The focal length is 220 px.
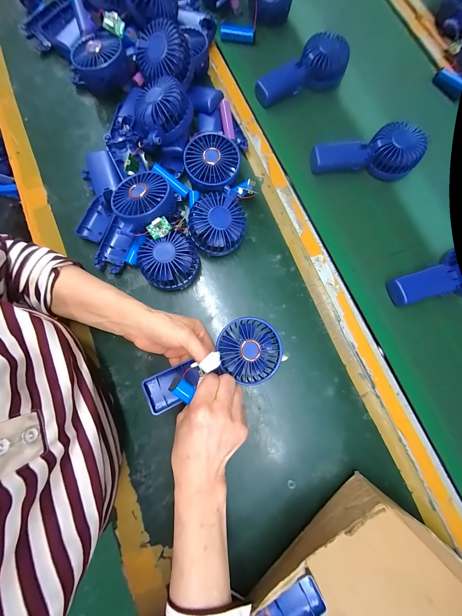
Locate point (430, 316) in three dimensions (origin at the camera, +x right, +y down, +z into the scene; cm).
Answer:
(32.0, 1.4, 35.9)

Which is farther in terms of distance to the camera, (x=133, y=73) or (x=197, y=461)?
(x=133, y=73)

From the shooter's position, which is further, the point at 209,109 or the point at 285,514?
the point at 209,109

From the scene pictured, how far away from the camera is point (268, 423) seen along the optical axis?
12.63 inches

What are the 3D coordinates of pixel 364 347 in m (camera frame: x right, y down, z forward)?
(0.199, 0.059, 0.335)

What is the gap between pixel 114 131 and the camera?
397mm

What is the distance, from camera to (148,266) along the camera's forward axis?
315 mm

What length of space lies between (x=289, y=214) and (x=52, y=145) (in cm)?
44.5

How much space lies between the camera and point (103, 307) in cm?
27.1

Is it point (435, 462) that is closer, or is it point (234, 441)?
point (234, 441)

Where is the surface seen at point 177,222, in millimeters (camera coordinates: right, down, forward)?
(-84, -134, 353)

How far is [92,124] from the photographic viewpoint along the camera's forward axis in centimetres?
41.6

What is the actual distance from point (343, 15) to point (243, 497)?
3.351ft

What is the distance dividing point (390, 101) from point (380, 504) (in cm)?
81.7

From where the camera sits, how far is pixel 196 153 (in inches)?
13.92

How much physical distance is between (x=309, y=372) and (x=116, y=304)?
0.282m

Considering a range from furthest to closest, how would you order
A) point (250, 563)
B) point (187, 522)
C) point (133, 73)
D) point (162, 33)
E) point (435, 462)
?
point (133, 73), point (162, 33), point (435, 462), point (250, 563), point (187, 522)

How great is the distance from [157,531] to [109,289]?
32.0cm

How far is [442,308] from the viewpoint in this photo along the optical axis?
353 mm

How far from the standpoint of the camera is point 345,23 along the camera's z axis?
0.542m

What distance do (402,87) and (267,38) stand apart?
12.97 inches

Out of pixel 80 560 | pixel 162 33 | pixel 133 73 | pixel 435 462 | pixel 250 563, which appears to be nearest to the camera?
pixel 80 560

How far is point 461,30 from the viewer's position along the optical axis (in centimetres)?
45.9
